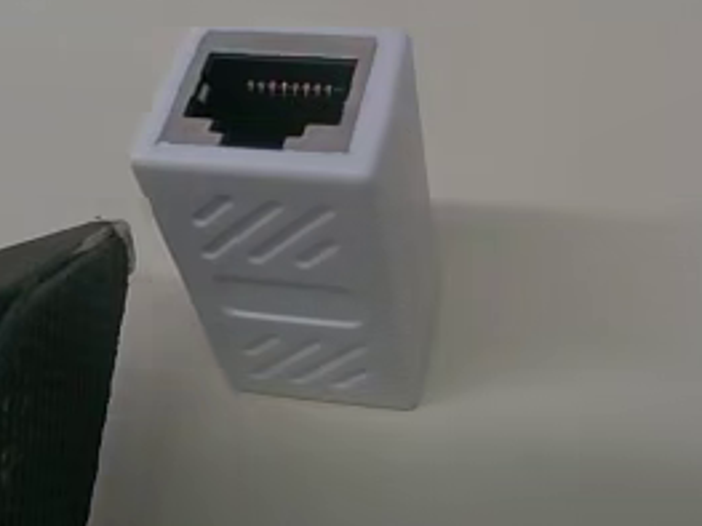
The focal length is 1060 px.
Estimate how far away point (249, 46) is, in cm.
9.7
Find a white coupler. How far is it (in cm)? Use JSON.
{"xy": [286, 214], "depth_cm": 9.1}
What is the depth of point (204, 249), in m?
0.10
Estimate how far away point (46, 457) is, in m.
0.08
